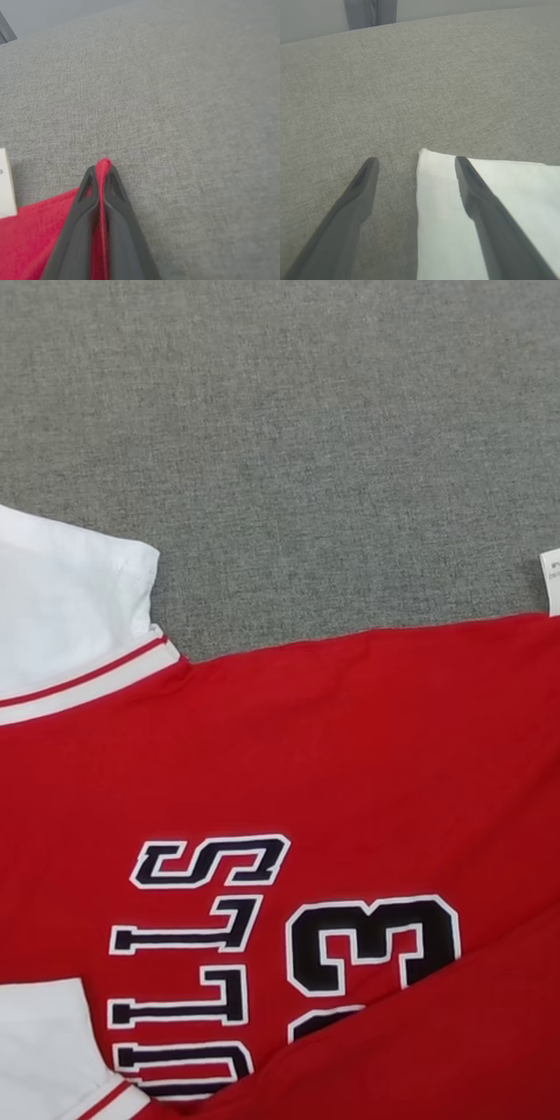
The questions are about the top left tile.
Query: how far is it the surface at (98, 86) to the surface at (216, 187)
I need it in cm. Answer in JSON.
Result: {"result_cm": 8.9}
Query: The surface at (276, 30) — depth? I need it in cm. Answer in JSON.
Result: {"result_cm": 14.9}
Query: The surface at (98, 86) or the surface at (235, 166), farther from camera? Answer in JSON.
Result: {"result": "surface at (98, 86)"}
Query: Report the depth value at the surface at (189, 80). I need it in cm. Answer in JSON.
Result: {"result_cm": 12.4}
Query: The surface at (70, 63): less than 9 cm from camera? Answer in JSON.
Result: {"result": false}
